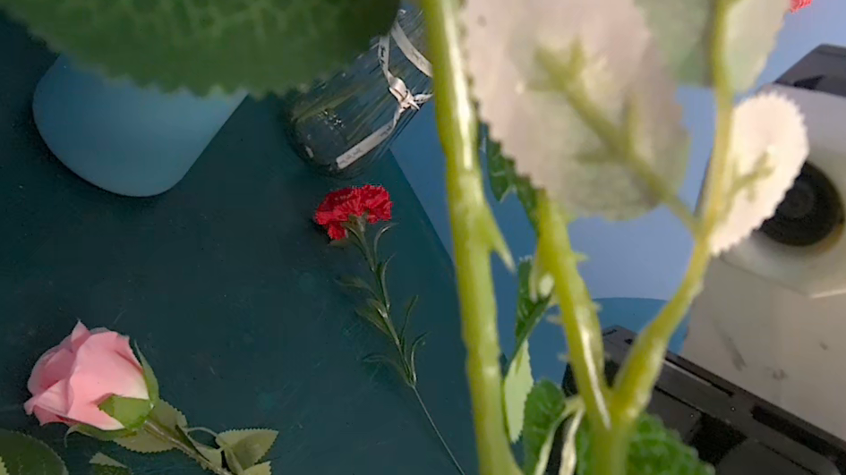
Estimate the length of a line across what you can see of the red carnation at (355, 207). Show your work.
True size: about 6.7 cm
Endpoints: (316, 223), (388, 194)
Size in the image = sqrt((388 - 316)^2 + (223 - 194)^2) = 78 px
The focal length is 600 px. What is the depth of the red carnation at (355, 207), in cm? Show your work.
Depth = focal length * true size / size in the image = 600 * 6.7 / 78 = 51.5 cm
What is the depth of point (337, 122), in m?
0.562
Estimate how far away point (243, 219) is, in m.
0.477
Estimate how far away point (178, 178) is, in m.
0.422
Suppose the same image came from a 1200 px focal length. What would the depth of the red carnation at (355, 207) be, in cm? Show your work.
Depth = focal length * true size / size in the image = 1200 * 6.7 / 78 = 103.1 cm
